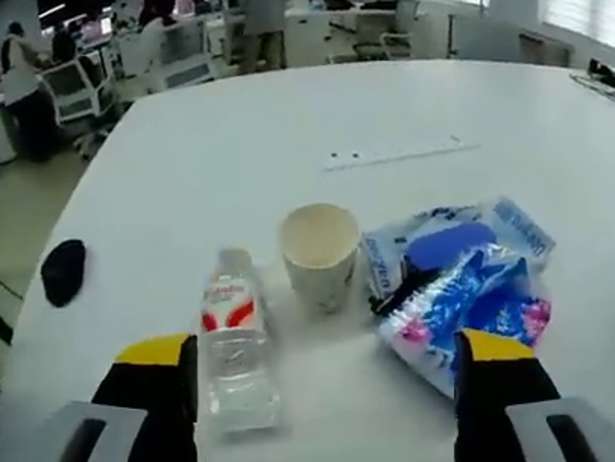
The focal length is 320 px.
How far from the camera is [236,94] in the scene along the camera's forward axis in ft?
2.497

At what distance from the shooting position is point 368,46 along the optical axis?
2.670 metres

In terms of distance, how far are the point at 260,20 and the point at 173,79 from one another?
0.884 meters

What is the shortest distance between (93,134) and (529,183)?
118.14 inches

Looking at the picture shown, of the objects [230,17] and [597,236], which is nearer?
[597,236]

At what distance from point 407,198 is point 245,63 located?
8.547ft

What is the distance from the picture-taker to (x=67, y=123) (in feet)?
6.754

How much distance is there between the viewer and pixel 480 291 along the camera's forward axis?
0.234 meters

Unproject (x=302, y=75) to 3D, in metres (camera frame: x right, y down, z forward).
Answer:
(-0.017, -0.445, 0.849)

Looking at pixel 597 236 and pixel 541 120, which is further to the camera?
pixel 541 120

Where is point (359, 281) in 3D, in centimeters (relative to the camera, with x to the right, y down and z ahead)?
(5.1, 5.1, 31.6)

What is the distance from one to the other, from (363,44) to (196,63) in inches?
67.70

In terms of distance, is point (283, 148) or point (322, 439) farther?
point (283, 148)

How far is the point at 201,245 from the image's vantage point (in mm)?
368

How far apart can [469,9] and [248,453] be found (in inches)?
151.27

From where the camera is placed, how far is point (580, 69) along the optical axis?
61.05 inches

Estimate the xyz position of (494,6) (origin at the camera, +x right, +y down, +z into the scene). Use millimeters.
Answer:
(1813, -2137, 2166)

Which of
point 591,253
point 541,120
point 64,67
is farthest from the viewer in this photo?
point 64,67

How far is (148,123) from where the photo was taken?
0.679 m

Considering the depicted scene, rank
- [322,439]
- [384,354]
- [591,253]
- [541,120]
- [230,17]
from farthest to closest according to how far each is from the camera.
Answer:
1. [230,17]
2. [541,120]
3. [591,253]
4. [384,354]
5. [322,439]

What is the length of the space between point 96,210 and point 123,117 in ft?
1.454

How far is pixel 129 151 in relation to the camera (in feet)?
1.897

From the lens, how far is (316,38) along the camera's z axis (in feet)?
9.050
